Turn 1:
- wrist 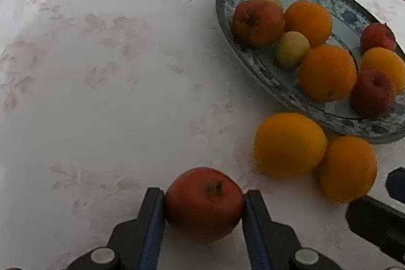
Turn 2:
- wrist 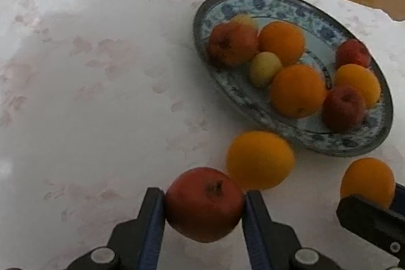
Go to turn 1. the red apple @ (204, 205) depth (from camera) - 0.104 m
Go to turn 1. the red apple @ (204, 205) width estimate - 0.028 m
